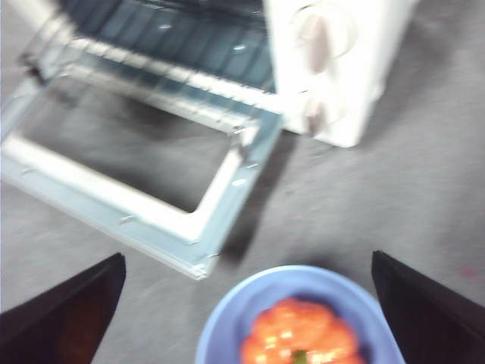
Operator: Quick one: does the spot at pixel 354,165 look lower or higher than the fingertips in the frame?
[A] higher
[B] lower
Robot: A
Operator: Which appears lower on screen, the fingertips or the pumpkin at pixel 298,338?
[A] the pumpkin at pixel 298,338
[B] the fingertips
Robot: A
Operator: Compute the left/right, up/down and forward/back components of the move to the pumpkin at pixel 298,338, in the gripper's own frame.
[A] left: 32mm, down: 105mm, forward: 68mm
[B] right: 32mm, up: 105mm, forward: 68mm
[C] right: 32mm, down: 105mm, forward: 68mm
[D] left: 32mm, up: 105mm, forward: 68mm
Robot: C
